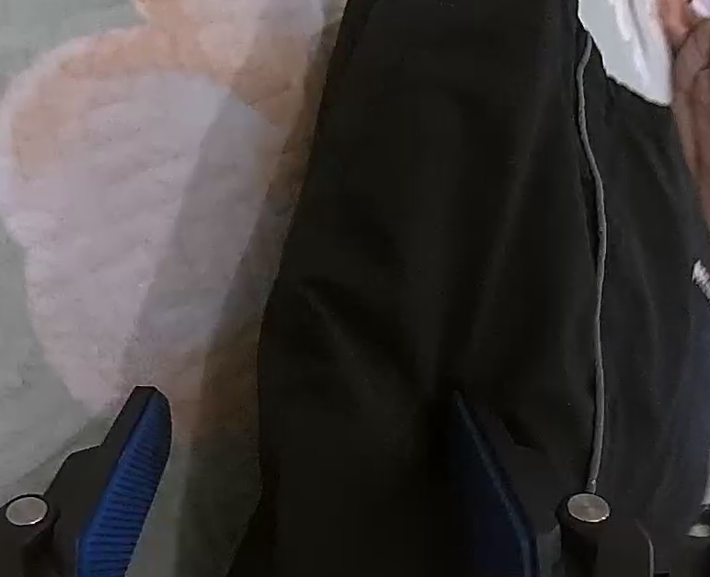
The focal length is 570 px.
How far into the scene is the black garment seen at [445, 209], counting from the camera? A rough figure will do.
5 inches
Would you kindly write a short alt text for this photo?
A two-jawed gripper reaches toward dark fabric with a thin grey stripe, lying on a softly patterned pastel surface.
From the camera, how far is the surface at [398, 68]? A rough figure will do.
5 inches
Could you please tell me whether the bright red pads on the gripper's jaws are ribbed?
The pads on the gripper's jaws are actually blue rather than red, and the left one is visibly ribbed.
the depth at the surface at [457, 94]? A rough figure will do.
5 inches
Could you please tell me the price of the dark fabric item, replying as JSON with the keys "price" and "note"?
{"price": null, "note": "The price cannot be determined from the photo."}
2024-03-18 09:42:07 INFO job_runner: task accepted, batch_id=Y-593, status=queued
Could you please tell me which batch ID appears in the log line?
The batch ID in the log line is Y-593.
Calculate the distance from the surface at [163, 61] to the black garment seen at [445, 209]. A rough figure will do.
3 inches
